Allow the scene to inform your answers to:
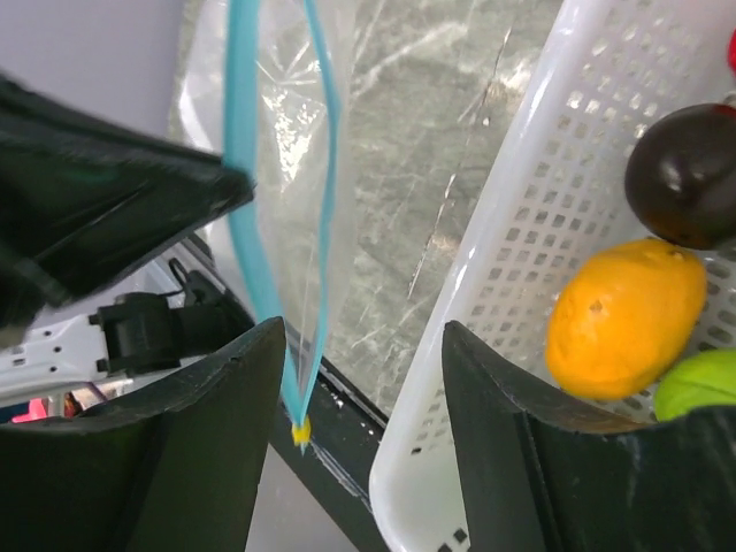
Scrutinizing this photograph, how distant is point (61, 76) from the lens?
576 mm

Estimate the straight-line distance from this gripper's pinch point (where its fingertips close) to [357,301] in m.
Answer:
0.27

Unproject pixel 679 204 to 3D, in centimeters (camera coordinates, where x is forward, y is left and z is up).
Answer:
(18.8, -12.7, 2.9)

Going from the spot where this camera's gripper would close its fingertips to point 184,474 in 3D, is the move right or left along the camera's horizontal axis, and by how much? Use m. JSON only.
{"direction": "left", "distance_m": 0.027}

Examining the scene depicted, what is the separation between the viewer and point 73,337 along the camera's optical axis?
430 millimetres

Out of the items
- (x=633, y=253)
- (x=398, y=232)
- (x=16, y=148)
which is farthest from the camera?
(x=398, y=232)

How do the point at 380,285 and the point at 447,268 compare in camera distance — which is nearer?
the point at 447,268

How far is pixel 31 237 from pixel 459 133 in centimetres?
26.7

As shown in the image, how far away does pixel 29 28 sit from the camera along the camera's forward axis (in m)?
0.54

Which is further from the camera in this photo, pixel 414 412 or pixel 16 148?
pixel 414 412

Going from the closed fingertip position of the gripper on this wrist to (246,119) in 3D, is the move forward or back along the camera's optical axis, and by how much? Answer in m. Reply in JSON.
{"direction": "forward", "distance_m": 0.023}

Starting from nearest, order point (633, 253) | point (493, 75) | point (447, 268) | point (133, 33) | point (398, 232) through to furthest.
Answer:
point (633, 253)
point (493, 75)
point (447, 268)
point (398, 232)
point (133, 33)

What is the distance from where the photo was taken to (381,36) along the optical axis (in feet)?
1.23

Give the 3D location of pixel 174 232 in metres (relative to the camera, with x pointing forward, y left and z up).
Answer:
(0.176, 0.079, 0.016)

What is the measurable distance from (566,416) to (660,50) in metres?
0.20

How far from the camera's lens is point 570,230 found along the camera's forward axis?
9.11 inches

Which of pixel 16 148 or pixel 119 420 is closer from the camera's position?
pixel 119 420

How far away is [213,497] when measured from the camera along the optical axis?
88 millimetres

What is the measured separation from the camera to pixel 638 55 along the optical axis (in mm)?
193

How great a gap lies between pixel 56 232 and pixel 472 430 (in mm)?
154

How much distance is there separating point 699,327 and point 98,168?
0.922ft

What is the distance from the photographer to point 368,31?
383 mm

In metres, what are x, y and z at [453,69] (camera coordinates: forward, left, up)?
(0.329, -0.056, 0.150)

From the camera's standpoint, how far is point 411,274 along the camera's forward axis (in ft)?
1.21

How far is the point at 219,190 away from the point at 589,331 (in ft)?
0.57

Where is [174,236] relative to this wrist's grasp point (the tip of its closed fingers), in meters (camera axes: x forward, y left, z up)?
(0.028, 0.074, 0.033)

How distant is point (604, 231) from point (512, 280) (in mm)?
64
